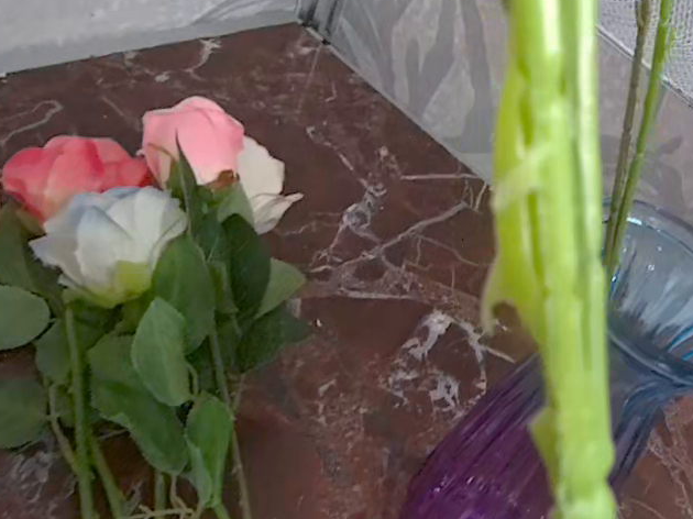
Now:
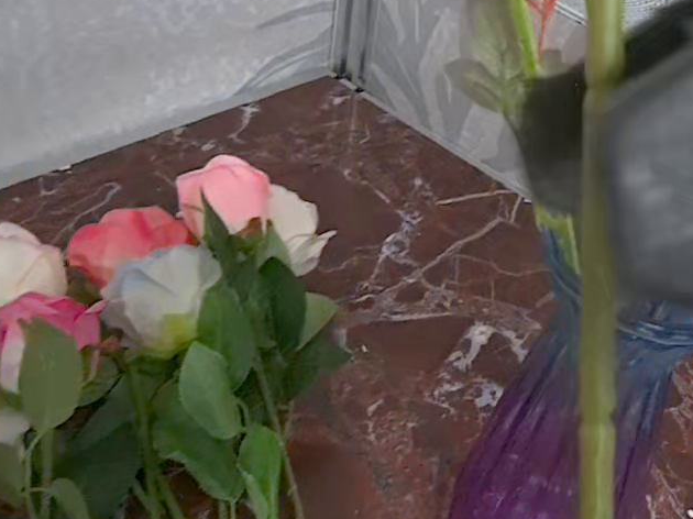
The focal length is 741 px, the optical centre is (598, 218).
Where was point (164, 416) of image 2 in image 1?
[102, 370]
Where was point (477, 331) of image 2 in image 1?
[436, 319]
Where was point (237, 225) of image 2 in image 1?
[206, 176]
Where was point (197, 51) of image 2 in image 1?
out of view
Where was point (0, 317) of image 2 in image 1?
out of view
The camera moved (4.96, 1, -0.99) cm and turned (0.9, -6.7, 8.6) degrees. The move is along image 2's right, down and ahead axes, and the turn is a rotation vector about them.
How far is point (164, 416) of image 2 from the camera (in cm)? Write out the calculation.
Same point in image 1: (102, 370)
Lens distortion: small, but non-square pixels can throw off triangulation
Depth ≈ 40.6 cm
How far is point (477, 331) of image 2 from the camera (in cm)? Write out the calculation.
Same point in image 1: (436, 319)
Lens distortion: small, but non-square pixels can throw off triangulation
Depth ≈ 57.1 cm
